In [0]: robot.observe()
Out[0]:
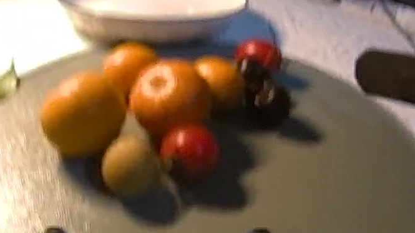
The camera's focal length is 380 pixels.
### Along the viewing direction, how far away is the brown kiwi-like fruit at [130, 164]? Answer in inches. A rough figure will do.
around 7in

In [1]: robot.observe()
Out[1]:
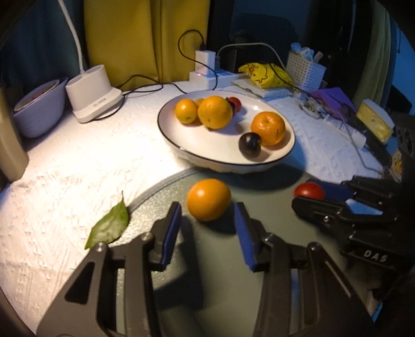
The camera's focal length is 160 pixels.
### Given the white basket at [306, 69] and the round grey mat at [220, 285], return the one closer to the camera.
the round grey mat

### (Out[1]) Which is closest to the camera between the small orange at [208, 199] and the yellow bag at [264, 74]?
the small orange

